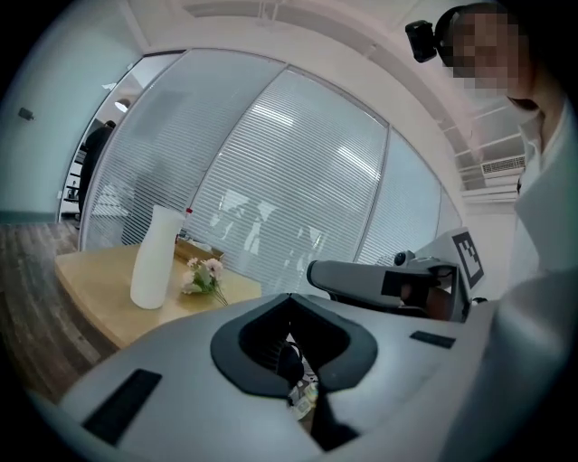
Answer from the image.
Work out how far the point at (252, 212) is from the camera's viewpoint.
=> About 761 mm from the camera.
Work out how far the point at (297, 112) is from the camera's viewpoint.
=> About 785 mm from the camera.
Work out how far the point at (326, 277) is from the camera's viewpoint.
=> About 116 mm from the camera.
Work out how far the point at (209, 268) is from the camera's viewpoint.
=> About 420 mm from the camera.
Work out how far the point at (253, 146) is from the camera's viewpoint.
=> About 741 mm from the camera.
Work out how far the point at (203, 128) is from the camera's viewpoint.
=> About 665 mm from the camera.
